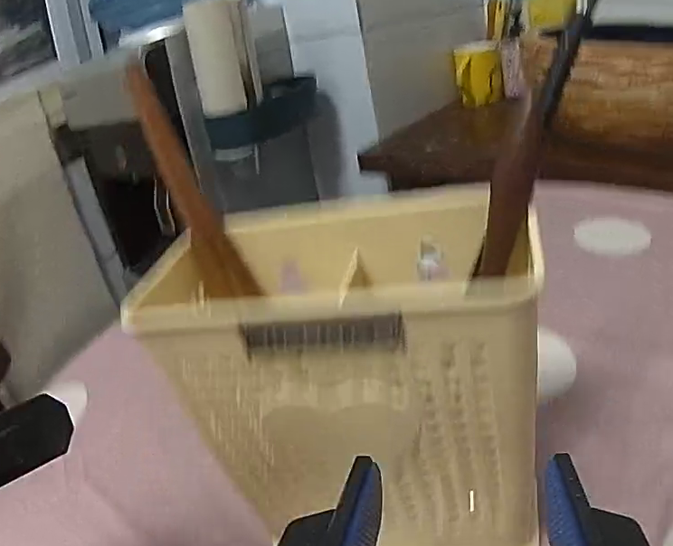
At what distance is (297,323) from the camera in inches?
6.46

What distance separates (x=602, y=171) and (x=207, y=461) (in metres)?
0.53

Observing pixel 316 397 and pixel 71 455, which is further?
pixel 71 455

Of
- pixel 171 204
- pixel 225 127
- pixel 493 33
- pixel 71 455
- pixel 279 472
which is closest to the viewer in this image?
pixel 279 472

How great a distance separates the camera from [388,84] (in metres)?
0.87

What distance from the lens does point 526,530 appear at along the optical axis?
0.21 meters

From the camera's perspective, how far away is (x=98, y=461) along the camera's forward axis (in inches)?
14.14

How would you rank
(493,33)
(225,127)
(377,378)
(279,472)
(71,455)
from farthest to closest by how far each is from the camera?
1. (493,33)
2. (225,127)
3. (71,455)
4. (279,472)
5. (377,378)

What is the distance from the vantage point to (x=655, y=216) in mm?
466

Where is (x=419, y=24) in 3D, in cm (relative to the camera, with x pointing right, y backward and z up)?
(12.4, -89.5, 43.4)

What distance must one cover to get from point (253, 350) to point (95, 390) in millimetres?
330

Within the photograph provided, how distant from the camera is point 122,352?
48.3 centimetres

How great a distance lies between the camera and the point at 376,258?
0.732ft

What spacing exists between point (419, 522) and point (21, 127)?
99.1cm

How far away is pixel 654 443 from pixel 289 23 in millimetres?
851

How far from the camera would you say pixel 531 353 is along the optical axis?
156 millimetres

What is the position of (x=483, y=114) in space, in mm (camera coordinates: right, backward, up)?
(239, -897, 274)

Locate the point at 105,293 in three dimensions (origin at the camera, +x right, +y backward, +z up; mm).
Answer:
(-476, -1070, -31)

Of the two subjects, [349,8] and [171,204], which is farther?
[171,204]

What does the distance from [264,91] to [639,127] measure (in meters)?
0.52

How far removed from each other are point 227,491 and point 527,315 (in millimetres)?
233

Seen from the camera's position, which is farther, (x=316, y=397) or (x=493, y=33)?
(x=493, y=33)

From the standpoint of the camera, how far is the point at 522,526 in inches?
8.10
